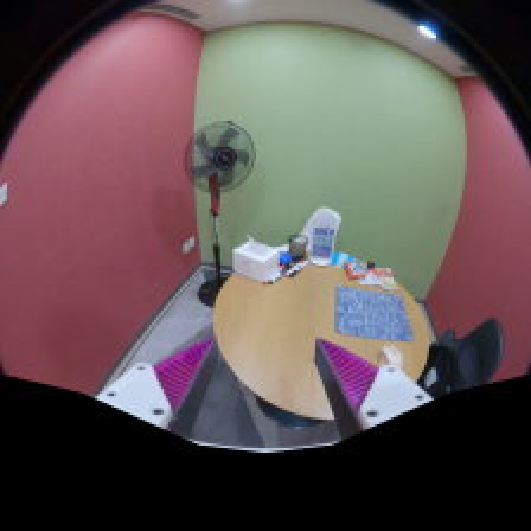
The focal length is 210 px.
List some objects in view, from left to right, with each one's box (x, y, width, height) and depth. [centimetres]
- black standing fan: [185, 121, 71, 185]; 101.9 cm
- white tissue box: [232, 242, 48, 40]; 73.8 cm
- blue snack packet: [332, 251, 24, 17]; 95.2 cm
- blue patterned placemat: [337, 287, 78, 54]; 64.7 cm
- red snack packet: [344, 261, 23, 19]; 83.6 cm

